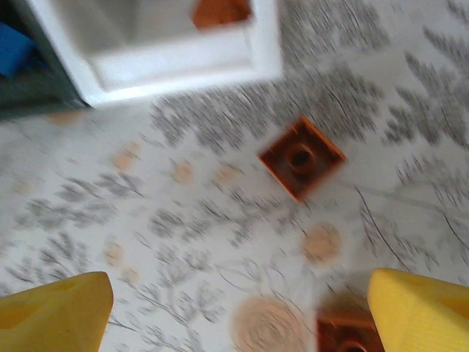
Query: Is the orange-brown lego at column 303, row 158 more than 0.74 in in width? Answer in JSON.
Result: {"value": true}
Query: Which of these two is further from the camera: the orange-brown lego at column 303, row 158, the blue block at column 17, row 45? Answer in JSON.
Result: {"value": "blue block"}
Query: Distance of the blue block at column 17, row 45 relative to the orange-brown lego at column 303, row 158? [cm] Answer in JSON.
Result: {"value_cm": 21.1}
